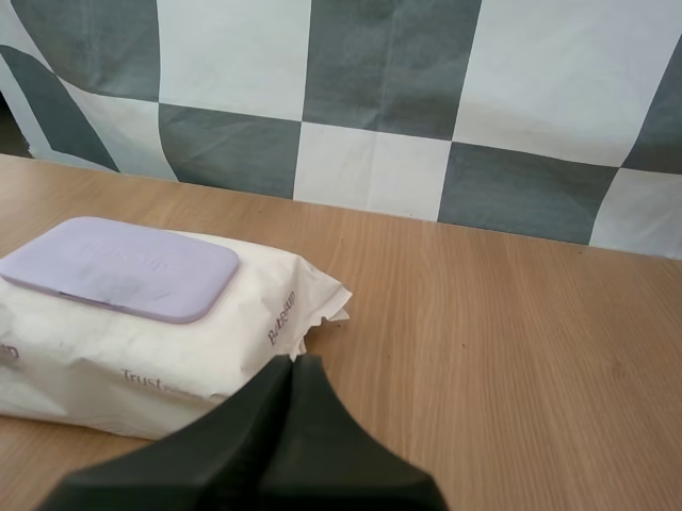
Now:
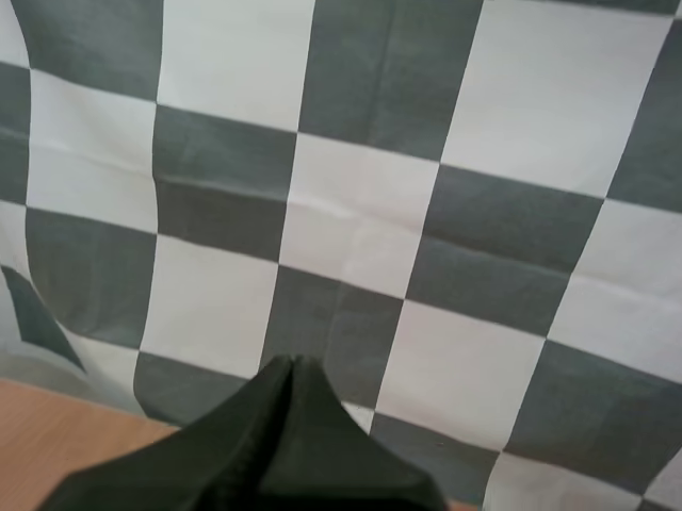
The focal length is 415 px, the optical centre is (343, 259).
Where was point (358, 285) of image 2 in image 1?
out of view
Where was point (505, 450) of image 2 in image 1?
[625, 166]
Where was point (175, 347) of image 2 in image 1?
[200, 91]
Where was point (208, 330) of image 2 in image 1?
[236, 60]
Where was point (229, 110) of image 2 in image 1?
out of view
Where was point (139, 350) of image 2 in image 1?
[158, 103]
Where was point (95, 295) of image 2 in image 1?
[94, 34]
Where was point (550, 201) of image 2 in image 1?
out of view
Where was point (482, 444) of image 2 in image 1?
[594, 161]
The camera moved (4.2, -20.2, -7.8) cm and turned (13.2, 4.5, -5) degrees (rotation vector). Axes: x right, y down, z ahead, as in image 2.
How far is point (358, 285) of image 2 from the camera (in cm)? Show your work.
Same point in image 1: out of view, so can't triangulate
Depth by eye ≈ 48.0 cm
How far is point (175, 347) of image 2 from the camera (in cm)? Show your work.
Same point in image 1: (200, 91)
Lens distortion: small
Without the rotation = (200, 91) rotated by (-13.2, -4.5, 5) degrees = (184, 179)
Parallax in y = 179 − 347 = -168 px
Pixels from centre = 179 − 259 = -80 px
Depth = (focal length × move down − pixels from centre × move ahead) / parallax = (415 × (-20.2) − (-80) × (-7.8)) / (-168) = (-8383 − 624) / (-168) = -9007 / (-168) = 53.6 cm
